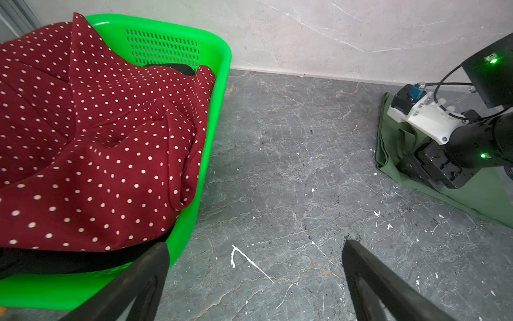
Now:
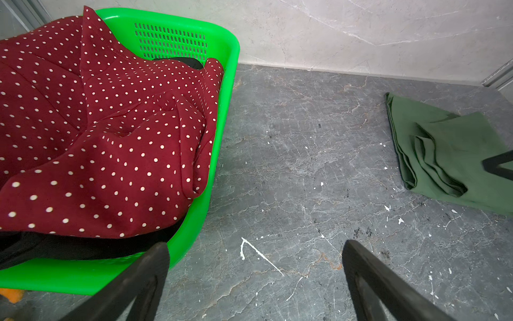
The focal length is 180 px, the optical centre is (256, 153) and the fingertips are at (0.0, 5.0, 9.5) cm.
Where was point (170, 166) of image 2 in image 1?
[158, 177]
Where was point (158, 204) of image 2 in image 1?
[145, 216]
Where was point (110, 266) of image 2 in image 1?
[95, 280]
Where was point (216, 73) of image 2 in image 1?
[208, 81]
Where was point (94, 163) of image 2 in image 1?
[80, 174]
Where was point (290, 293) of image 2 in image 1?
[280, 301]
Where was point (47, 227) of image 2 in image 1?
[29, 242]
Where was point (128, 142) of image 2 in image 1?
[115, 153]
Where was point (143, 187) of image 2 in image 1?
[130, 199]
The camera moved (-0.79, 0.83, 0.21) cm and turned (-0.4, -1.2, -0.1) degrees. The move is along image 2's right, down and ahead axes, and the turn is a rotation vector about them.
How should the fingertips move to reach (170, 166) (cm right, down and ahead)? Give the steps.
Same point in image 1: (158, 177)
Lens distortion: small
Corrected for the turn = (158, 177) rotated by (0.4, 1.2, 0.1) degrees = (163, 175)
Shift in y = 175 − 166 = 9 px, too small to triangulate
Depth ≈ 16.5 cm
Right of the camera = (x − centre x) × depth ÷ focal length = (170 − 256) × 16.5 ÷ 180 = -7.9 cm
Down from the camera = (y − centre y) × depth ÷ focal length = (166 − 153) × 16.5 ÷ 180 = 1.2 cm
From the fingertips = (right, down, depth) − fingertips = (-7.9, 1.2, 16.5) − (0.0, 5.0, 9.5) = (-7.9, -3.8, 7.0) cm
Between the fingers? no
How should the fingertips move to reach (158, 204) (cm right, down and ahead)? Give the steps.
Same point in image 1: (145, 216)
Lens distortion: small, but non-square pixels can throw off triangulation
Depth ≈ 16.1 cm
Right of the camera ≈ -8.8 cm
Down from the camera ≈ 4.3 cm
From the fingertips = (right, down, depth) − fingertips = (-8.8, 4.3, 16.1) − (0.0, 5.0, 9.5) = (-8.8, -0.7, 6.6) cm
Between the fingers? no
